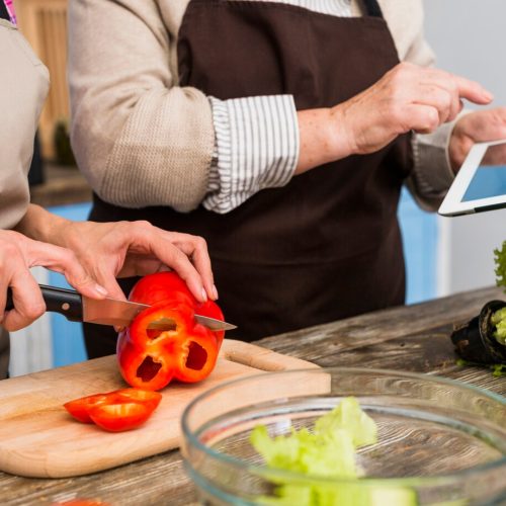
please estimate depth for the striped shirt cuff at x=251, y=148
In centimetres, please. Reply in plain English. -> The estimated depth of the striped shirt cuff at x=251, y=148 from the camera is 136.7 centimetres.
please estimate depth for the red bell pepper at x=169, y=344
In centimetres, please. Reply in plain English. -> The estimated depth of the red bell pepper at x=169, y=344 from the camera is 117.7 centimetres.
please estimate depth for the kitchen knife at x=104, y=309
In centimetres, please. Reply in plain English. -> The estimated depth of the kitchen knife at x=104, y=309 from the camera is 118.4 centimetres.
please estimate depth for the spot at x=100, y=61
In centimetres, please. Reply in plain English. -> The estimated depth of the spot at x=100, y=61 from the camera is 139.1 centimetres.
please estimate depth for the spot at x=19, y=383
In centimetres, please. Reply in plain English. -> The estimated depth of the spot at x=19, y=383 from the camera is 116.6 centimetres.
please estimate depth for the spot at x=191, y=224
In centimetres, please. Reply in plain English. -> The estimated depth of the spot at x=191, y=224 from the camera is 147.5 centimetres.
